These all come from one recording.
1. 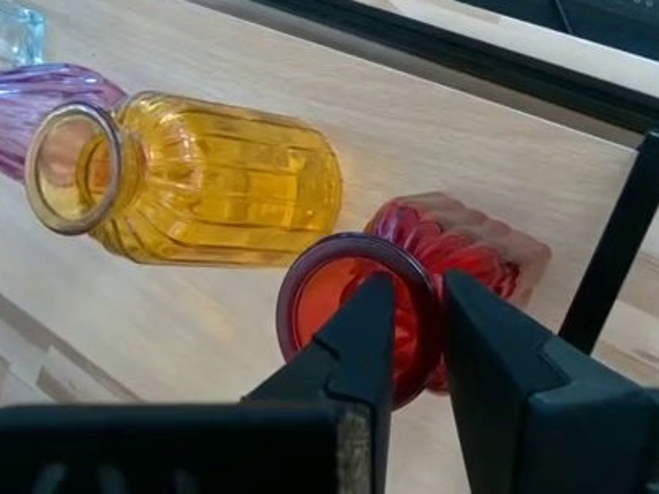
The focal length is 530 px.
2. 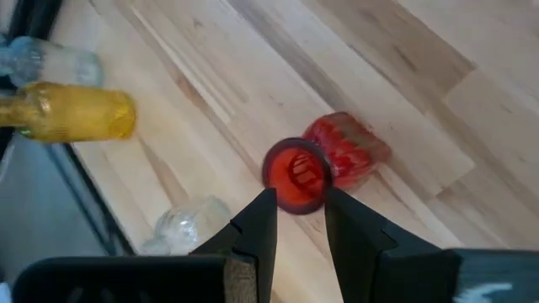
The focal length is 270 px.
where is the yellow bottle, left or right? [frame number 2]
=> left
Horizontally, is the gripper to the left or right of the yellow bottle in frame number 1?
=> right
